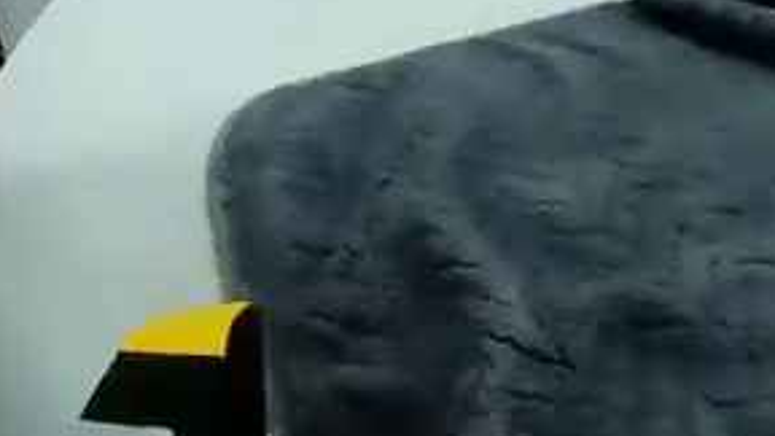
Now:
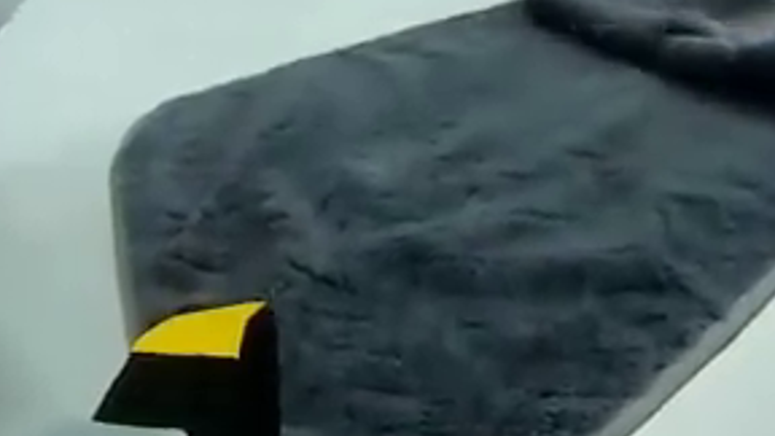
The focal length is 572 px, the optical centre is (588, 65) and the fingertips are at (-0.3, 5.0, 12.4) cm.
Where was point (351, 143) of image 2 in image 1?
[524, 160]
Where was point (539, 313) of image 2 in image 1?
out of view
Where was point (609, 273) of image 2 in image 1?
out of view
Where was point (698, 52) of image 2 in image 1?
out of view
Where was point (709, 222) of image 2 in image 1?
out of view
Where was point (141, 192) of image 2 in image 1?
[250, 209]
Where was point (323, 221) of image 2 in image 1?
[508, 265]
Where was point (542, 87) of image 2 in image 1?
[728, 101]
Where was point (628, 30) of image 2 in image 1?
out of view
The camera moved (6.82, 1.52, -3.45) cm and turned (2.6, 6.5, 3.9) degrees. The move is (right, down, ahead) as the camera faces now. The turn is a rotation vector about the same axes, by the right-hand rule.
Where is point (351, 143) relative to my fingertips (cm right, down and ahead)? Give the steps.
In image 1: (524, 160)
Lens distortion: too large to triangulate
Depth ≈ 27.5 cm
Right of the camera ≈ -12.2 cm
Down from the camera ≈ 4.0 cm
From the fingertips = (right, down, depth) − fingertips = (-12.2, 4.0, 27.5) − (-0.3, 5.0, 12.4) = (-11.9, -1.0, 15.1) cm
Between the fingers? no
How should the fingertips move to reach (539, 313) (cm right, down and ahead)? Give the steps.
In image 1: out of view, so can't triangulate
Depth ≈ 17.8 cm
Right of the camera ≈ -1.6 cm
Down from the camera ≈ 8.3 cm
From the fingertips = (right, down, depth) − fingertips = (-1.6, 8.3, 17.8) − (-0.3, 5.0, 12.4) = (-1.3, 3.3, 5.4) cm
Between the fingers? no
